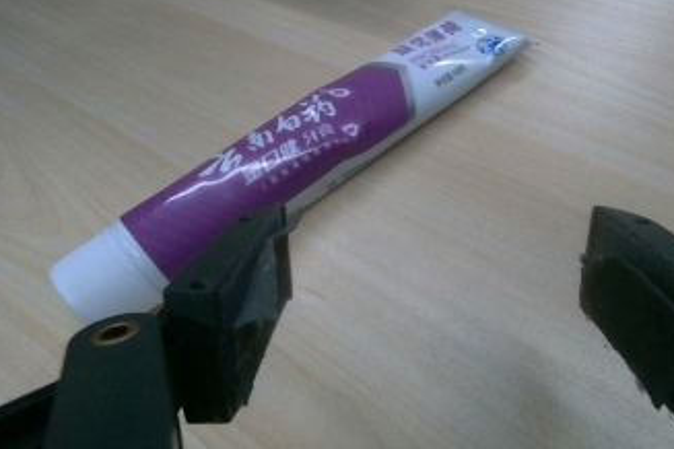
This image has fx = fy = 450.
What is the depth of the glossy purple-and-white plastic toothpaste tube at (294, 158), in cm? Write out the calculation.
Actual span ≈ 18.7 cm
Edge pixels: (71, 306), (495, 25)
Span in the image = √((495 - 71)² + (306 - 25)²) = 509 px
Depth = focal length · actual span / span in the image = 450 · 18.7 / 509 = 16.5 cm
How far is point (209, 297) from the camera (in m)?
0.06
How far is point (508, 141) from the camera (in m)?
0.18
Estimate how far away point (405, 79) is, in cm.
17.2
